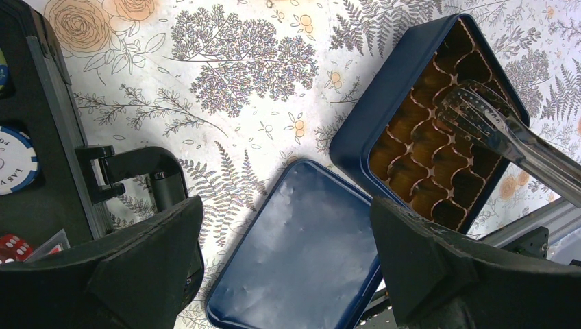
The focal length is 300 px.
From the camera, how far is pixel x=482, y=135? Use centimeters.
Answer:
28.1
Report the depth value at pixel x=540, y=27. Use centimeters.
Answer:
41.5
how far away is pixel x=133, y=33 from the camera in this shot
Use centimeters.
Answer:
21.9
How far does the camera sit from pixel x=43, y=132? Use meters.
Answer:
0.166
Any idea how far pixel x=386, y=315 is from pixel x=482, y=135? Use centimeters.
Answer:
26.1
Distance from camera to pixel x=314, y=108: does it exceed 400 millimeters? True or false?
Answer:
False.
